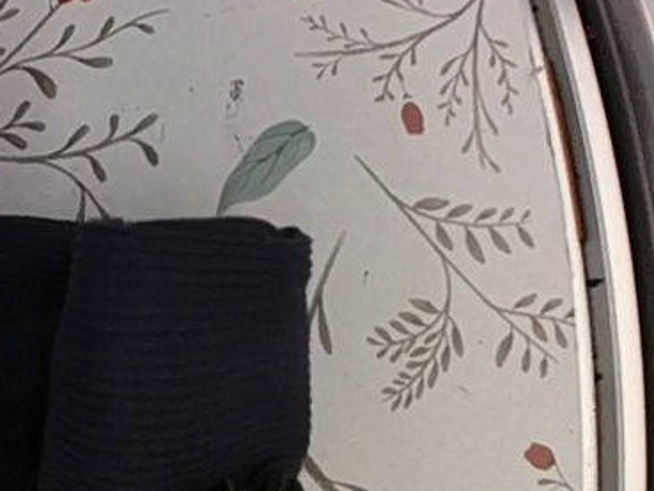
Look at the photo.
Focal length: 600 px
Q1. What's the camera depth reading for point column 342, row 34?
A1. 6 inches

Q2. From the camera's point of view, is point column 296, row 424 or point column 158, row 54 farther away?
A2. point column 158, row 54

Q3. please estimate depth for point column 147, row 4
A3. 6 inches

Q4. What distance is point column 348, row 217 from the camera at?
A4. 5 inches

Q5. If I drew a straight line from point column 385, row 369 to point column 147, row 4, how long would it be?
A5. 4 inches

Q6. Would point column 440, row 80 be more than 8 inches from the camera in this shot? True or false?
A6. false

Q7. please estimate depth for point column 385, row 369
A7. 5 inches

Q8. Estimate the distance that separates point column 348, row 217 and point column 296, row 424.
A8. 2 inches

